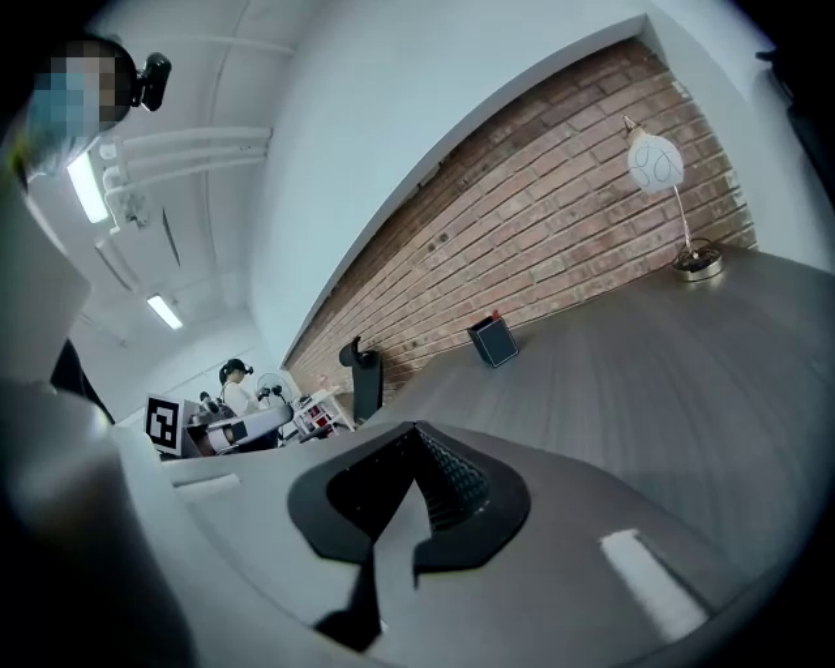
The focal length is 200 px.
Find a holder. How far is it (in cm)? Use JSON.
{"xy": [493, 343], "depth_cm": 50.7}
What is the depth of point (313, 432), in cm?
115.1
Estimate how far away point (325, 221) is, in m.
0.91
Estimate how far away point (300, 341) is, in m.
2.26
